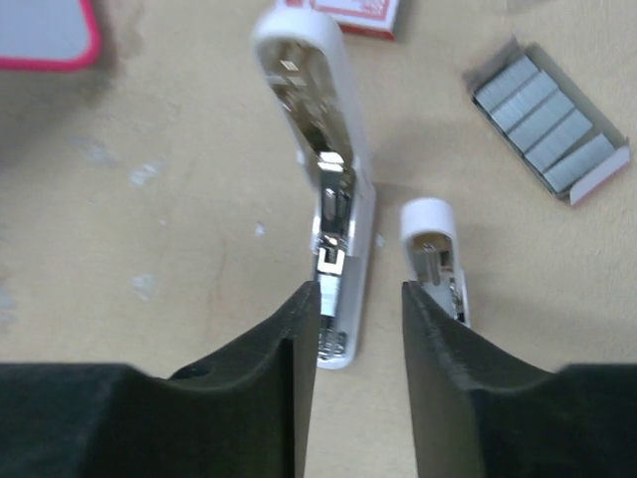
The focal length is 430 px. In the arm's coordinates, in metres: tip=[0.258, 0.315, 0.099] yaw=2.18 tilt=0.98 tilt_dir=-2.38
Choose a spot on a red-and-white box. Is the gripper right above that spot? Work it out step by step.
Red-and-white box: at (361, 20)
Spot straight below the gripper: (398, 285)
Offset right in the picture ≈ -0.016 m
Offset up in the picture ≈ 0.140 m
Picture right, in the arm's axes = (cos(yaw), sin(yaw)) = (cos(2.18), sin(2.18)) = (-0.572, 0.820)
Picture up, in the arm's axes = (-sin(yaw), cos(yaw)) = (-0.820, -0.572)
Move = offset right · picture right + offset up · picture up = -0.016 · (-0.572, 0.820) + 0.140 · (-0.820, -0.572) = (-0.106, -0.093) m
Target = tip + move = (0.258, 0.315) + (-0.106, -0.093) = (0.152, 0.222) m
Length of the move = √((-0.106)² + (-0.093)²) = 0.141 m
Lined up (within 0.02 m)? 0.141 ≥ 0.02, so no
